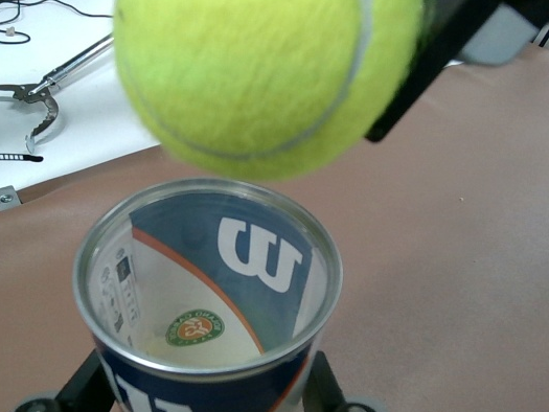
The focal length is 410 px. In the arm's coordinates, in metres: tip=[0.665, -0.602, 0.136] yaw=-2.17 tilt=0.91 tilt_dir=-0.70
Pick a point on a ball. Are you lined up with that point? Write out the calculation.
Ball: pixel (262, 68)
Where the gripper would land, going straight down: below the image
Gap right in the image ≈ 0.003 m
Gap up in the image ≈ 0.020 m
Image right, in the arm's axes = (cos(yaw), sin(yaw)) = (cos(-2.17), sin(-2.17)) = (-0.564, -0.826)
Image up, in the arm's axes = (-sin(yaw), cos(yaw)) = (0.826, -0.564)
Move = gap right · image right + gap up · image up = 0.003 · (-0.564, -0.826) + 0.020 · (0.826, -0.564) = (0.015, -0.014) m
Goal = tip + move = (0.665, -0.602) + (0.015, -0.014) = (0.680, -0.616) m
Distance to move = √(0.015² + (-0.014)²) = 0.021 m
Lined up (within 0.02 m)? 0.021 ≥ 0.02, so no
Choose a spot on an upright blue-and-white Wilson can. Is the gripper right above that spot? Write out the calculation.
Upright blue-and-white Wilson can: pixel (209, 329)
Where the gripper would land, going straight down: below the image
Gap right in the image ≈ -0.001 m
Gap up in the image ≈ 0.023 m
Image right, in the arm's axes = (cos(yaw), sin(yaw)) = (cos(-2.17), sin(-2.17)) = (-0.564, -0.826)
Image up, in the arm's axes = (-sin(yaw), cos(yaw)) = (0.826, -0.564)
Move = gap right · image right + gap up · image up = -0.001 · (-0.564, -0.826) + 0.023 · (0.826, -0.564) = (0.020, -0.012) m
Goal = tip + move = (0.665, -0.602) + (0.020, -0.012) = (0.685, -0.614) m
Distance to move = √(0.020² + (-0.012)²) = 0.023 m
Lined up (within 0.02 m)? 0.023 ≥ 0.02, so no
